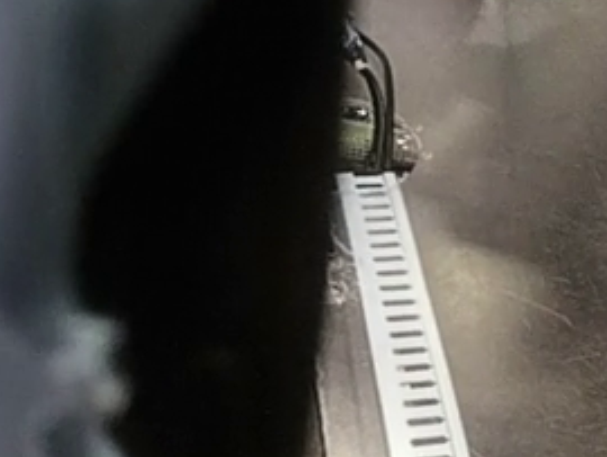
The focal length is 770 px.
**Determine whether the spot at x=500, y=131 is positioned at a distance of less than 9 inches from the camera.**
nope

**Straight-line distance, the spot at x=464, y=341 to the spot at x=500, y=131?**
I'd say 7.7 inches.

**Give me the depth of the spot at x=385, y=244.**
It's about 17.9 inches away.

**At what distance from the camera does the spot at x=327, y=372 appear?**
Around 15.2 inches.

